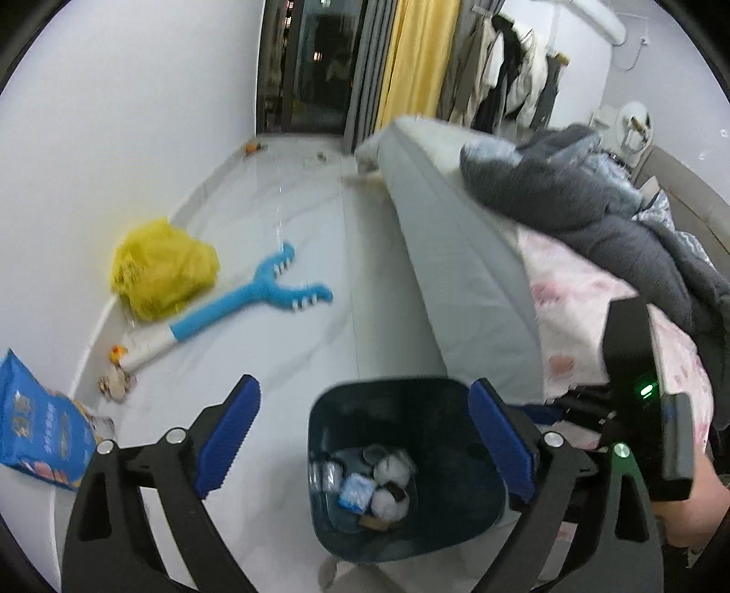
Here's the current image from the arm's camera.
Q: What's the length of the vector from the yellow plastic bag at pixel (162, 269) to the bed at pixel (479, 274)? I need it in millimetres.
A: Estimated: 747 mm.
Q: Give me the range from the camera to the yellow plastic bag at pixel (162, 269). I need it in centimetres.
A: I'd estimate 61.1 cm.
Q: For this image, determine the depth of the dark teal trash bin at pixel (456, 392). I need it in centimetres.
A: Its depth is about 35.5 cm.
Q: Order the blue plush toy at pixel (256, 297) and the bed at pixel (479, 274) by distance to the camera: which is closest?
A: The bed sits closer.
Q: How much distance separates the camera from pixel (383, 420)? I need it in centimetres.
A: Somewhere near 43.5 cm.
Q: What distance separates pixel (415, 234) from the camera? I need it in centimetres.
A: Roughly 66.7 cm from the viewpoint.
